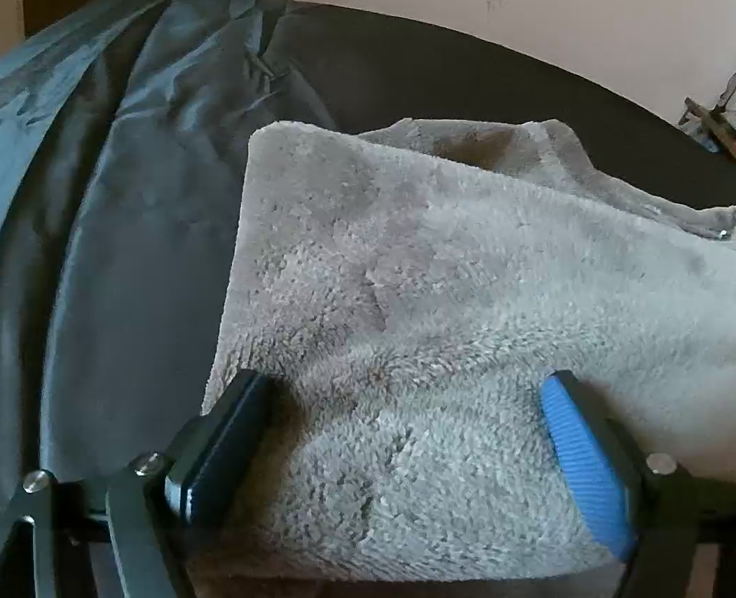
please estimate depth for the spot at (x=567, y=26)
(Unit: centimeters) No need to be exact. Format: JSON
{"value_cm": 118}
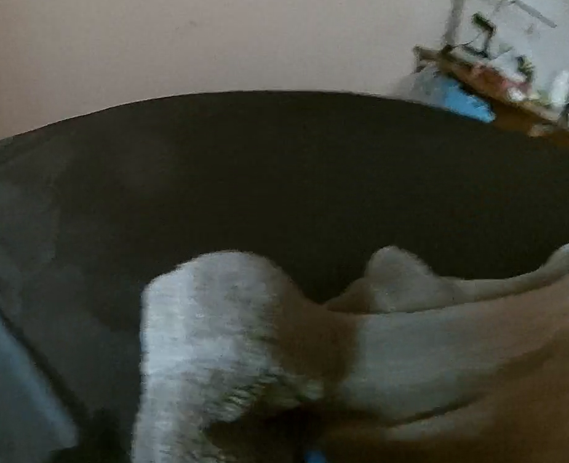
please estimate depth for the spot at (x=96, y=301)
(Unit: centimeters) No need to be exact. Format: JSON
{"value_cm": 21}
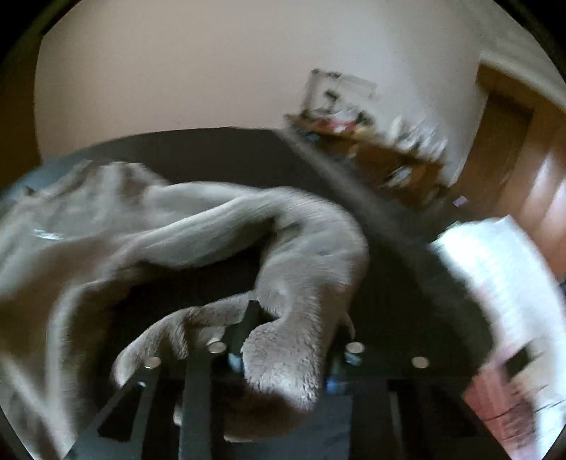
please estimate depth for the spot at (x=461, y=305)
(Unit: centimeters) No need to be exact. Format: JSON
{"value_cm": 21}
